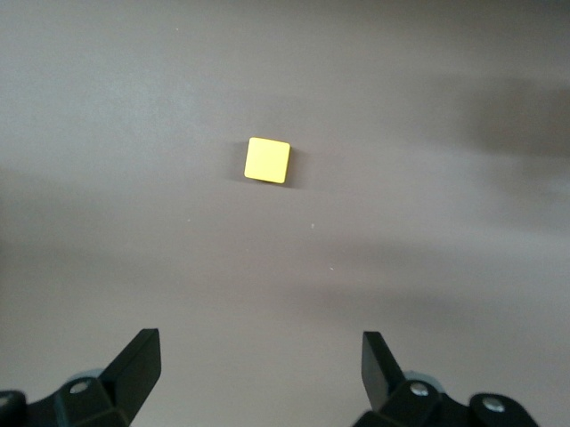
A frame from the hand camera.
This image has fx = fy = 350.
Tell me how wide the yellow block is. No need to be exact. Around 5 cm
